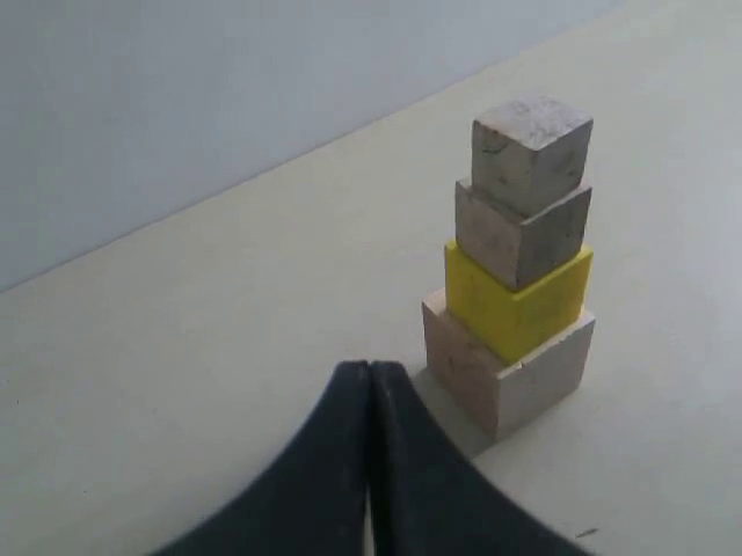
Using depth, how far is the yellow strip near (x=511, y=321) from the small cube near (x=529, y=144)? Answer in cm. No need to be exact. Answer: 11
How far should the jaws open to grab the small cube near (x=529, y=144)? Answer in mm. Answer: 53
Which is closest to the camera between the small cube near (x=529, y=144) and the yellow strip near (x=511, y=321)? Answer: small cube
